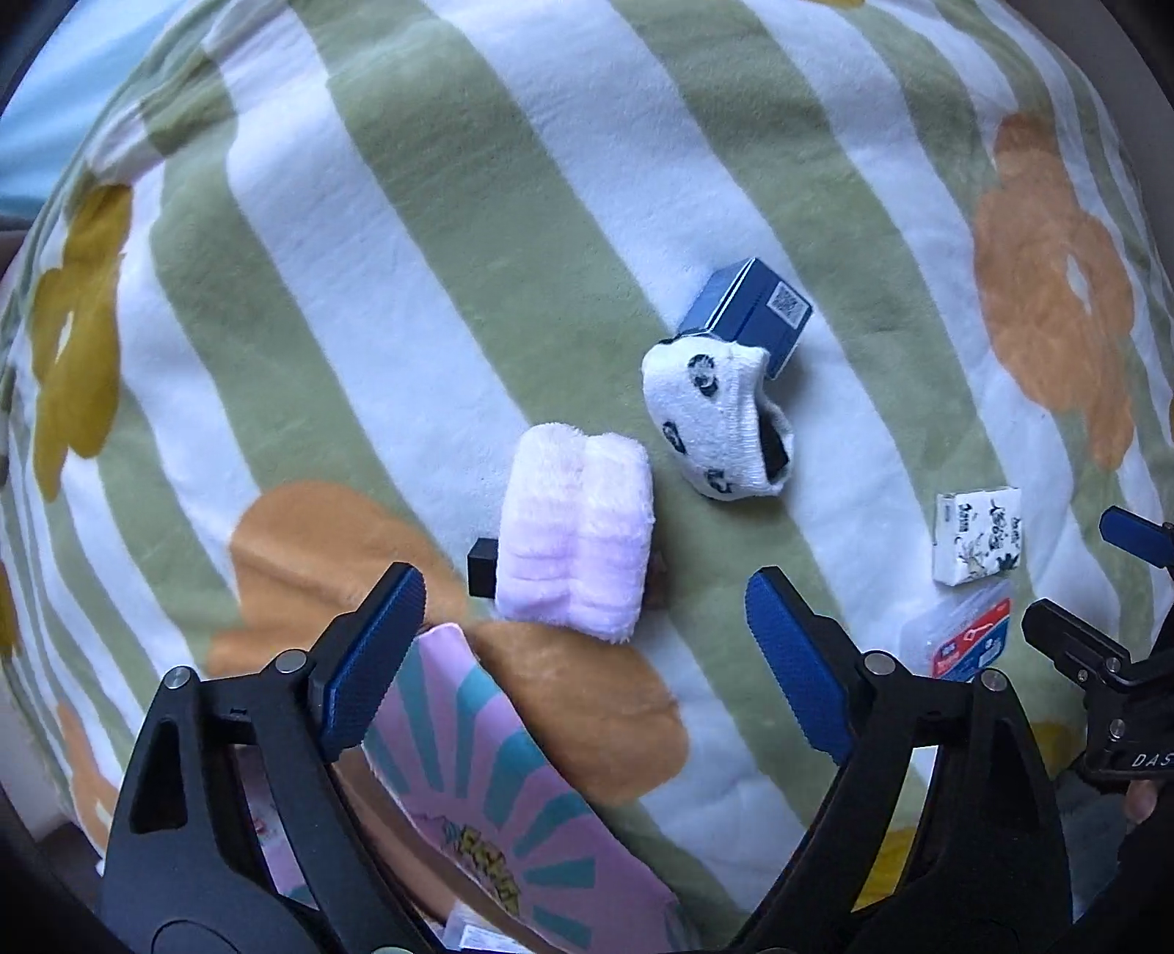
1. From the camera's view, to reach the panda-print sock, which way must the dark block at 483,567 travel horizontally?
right
2. How far should the rolled pink towel at 577,533 move left/right, up/down and forward/back, in the camera's frame, to reach where the blue box at 749,312 is? (Unit: cm)
right by 6.2 centimeters; up by 7.7 centimeters; forward by 0.6 centimeters
3. The dark block at 483,567 stays where it is. Does the blue box at 749,312 need to move up or down in the image to get there?
down
4. If the robot picked up the dark block at 483,567, which way would it have to carry it in the image to reach the panda-print sock, down or up?
up
